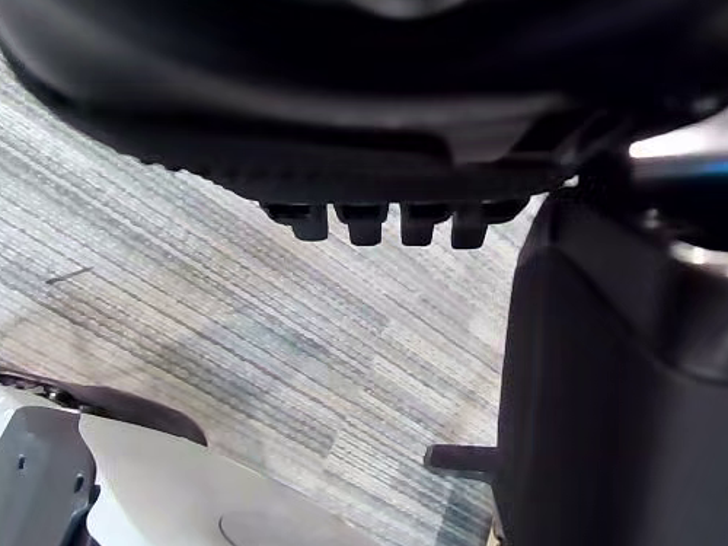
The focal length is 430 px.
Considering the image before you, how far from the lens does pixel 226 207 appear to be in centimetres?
39.3

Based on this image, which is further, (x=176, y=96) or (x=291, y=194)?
(x=291, y=194)

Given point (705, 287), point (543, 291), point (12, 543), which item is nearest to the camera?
point (705, 287)

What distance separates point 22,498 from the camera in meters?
0.150

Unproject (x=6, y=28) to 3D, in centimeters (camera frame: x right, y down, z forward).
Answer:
(-3.4, -2.3, 4.3)

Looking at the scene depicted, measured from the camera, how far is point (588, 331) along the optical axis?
47 mm

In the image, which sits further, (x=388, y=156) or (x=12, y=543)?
(x=12, y=543)

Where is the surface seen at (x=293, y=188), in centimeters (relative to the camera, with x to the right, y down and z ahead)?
(-1.1, -1.3, 6.5)

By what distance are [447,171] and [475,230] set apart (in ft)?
0.173

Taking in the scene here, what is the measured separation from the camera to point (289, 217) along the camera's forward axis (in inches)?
4.12

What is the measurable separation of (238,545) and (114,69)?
0.100 m

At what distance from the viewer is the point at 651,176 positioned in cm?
4.4

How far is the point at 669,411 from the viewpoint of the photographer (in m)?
0.039

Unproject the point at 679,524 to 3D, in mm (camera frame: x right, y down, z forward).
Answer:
(31, 25, 41)

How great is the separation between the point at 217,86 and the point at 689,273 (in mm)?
48

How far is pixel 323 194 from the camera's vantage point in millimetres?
67

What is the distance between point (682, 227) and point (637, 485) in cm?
2.6

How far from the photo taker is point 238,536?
0.105 metres

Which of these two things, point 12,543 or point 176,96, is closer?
point 176,96

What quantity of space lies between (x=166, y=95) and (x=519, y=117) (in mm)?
36

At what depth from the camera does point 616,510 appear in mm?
44

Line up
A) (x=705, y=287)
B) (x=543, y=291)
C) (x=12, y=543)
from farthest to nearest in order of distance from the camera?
(x=12, y=543)
(x=543, y=291)
(x=705, y=287)

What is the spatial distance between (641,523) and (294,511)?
109 millimetres
